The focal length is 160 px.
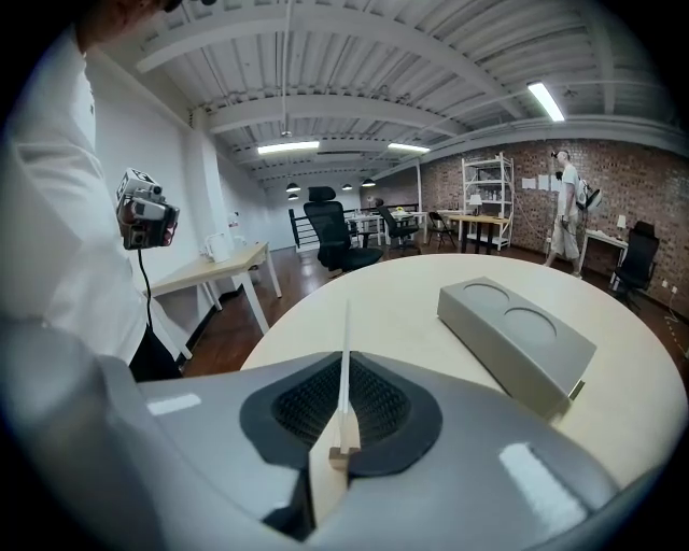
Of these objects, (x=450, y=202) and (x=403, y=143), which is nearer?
(x=403, y=143)

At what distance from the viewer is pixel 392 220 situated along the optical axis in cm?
310.5

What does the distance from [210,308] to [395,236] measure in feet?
10.563

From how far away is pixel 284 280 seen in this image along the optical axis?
105.54 inches

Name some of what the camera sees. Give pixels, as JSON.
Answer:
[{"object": "card", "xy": [345, 345]}, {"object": "wooden holder", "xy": [325, 485]}]

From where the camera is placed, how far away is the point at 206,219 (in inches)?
68.81

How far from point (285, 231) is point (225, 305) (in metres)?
4.417

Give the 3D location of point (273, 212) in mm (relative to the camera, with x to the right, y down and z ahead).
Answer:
(-2788, -2298, 5754)

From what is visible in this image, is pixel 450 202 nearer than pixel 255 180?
Yes

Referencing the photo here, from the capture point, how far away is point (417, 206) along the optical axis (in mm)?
5004

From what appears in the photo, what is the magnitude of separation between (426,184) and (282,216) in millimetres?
5202

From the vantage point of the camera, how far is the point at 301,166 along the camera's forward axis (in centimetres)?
496.4

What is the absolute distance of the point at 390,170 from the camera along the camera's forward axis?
5.481 m

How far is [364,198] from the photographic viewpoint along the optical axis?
607.5 cm

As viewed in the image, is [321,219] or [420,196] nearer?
[321,219]

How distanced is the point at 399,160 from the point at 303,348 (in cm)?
649.9

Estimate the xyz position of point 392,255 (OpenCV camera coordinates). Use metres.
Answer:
(0.895, -0.322, 3.084)

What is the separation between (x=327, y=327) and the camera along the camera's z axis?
0.328 m
